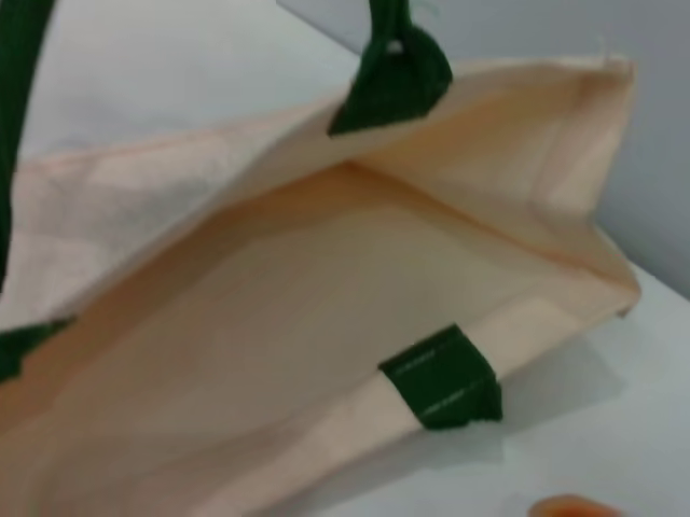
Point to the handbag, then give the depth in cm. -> (325, 357), 31.5 cm
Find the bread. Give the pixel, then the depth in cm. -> can't see any bread
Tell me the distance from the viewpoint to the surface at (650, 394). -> 31.5 cm
